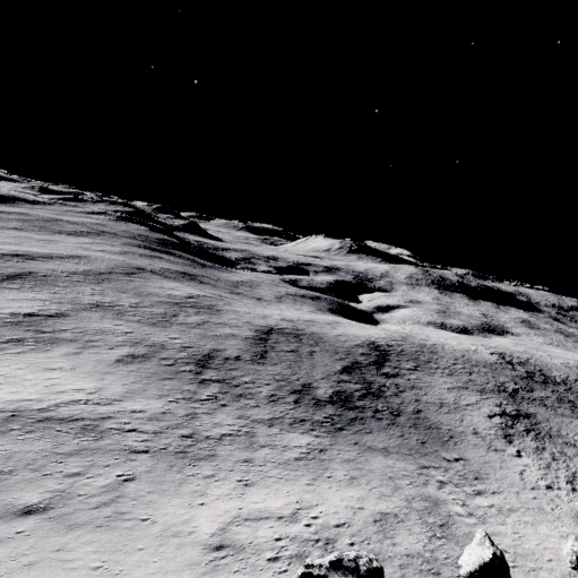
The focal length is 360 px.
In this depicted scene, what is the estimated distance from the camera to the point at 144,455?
2168cm

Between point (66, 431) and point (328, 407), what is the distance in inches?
932

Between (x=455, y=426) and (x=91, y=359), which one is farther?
(x=455, y=426)

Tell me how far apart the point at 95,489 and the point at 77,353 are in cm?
2248

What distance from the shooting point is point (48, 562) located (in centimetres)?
1316

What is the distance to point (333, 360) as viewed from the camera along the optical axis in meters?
51.5

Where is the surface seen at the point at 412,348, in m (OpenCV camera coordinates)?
(22.07, 10.82, 65.01)

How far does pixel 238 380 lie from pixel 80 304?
97.1 feet

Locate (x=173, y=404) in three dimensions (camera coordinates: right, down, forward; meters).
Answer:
(-9.46, 9.52, 30.06)

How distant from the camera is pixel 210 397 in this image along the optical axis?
109ft

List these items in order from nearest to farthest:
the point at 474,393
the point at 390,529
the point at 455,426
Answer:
the point at 390,529, the point at 455,426, the point at 474,393

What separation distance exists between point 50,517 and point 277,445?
1574cm

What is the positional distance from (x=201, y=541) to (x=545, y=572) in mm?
18469

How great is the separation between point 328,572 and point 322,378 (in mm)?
30357

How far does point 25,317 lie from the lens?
147 feet

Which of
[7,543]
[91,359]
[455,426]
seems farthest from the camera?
[455,426]

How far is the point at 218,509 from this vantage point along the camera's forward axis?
1850 cm

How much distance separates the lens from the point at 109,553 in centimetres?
1417

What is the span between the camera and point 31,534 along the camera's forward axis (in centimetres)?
1438

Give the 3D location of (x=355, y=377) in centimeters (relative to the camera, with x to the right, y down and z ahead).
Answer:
(869, 1153, 4736)

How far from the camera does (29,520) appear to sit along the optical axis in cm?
1508

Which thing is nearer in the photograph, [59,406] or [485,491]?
[59,406]

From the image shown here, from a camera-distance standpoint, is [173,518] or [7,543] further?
[173,518]
